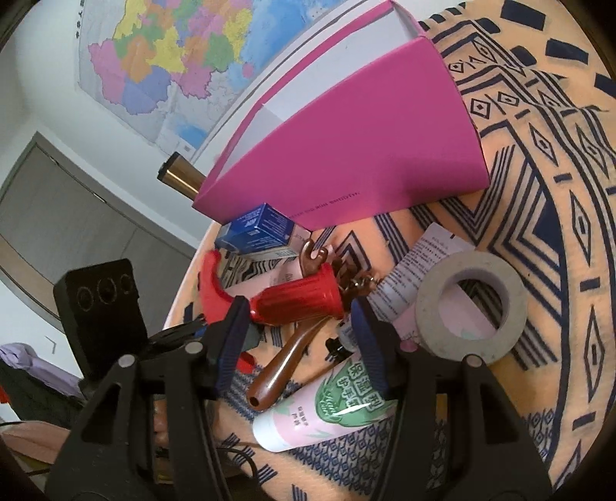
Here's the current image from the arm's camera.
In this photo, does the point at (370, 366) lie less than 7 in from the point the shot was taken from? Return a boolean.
True

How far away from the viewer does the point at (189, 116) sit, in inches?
20.6 in.

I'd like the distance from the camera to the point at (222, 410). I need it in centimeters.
19.1 cm.

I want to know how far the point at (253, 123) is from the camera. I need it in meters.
0.356 m.

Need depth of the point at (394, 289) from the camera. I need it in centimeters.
12.8 cm.

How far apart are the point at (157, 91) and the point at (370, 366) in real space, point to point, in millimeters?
711 mm.

